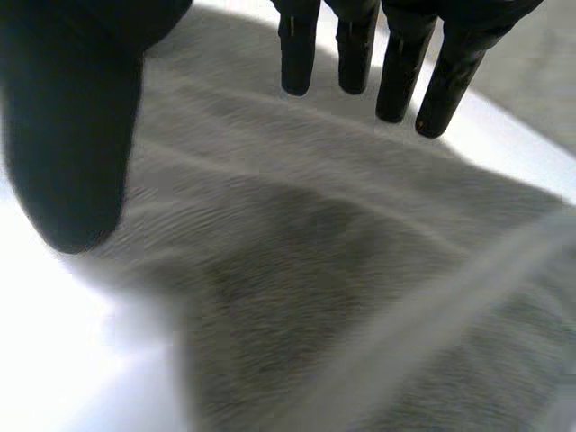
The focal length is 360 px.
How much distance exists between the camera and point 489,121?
22.05 inches

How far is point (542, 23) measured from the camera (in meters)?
0.53

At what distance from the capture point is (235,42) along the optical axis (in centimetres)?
53.2

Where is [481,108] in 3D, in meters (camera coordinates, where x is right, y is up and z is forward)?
(0.325, 0.174, 0.584)

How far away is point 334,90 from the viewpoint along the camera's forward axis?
51.4 centimetres

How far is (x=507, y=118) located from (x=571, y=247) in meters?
0.27

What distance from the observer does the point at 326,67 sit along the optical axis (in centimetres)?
55.2

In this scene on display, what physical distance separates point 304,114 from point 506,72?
1.235 ft

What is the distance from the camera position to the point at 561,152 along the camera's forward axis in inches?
21.40

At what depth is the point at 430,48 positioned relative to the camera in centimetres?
65.8

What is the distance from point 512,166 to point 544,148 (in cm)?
9.4

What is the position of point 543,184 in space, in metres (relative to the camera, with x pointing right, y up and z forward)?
(0.354, 0.038, 0.481)

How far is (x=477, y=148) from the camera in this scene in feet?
1.66

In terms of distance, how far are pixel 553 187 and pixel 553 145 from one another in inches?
4.76

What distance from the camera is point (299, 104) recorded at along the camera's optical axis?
475mm

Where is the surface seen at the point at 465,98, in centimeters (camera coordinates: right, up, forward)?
(30.4, 19.3, 59.3)
